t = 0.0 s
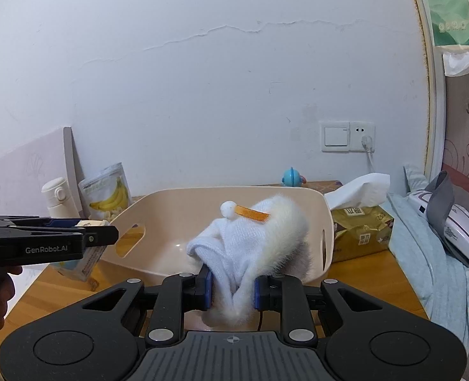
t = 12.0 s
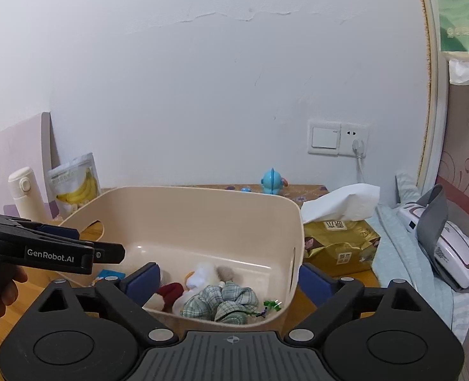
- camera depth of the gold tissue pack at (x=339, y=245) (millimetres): 294
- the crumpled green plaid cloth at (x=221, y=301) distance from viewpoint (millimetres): 211
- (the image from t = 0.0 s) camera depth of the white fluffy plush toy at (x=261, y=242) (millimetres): 115
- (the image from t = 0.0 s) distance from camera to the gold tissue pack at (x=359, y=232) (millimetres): 326
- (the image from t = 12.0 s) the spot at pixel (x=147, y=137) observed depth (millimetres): 615
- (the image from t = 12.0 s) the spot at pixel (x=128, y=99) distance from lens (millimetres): 568
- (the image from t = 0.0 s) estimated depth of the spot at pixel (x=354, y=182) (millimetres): 363
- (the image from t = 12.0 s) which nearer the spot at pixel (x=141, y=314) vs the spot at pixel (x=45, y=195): spot at pixel (x=141, y=314)
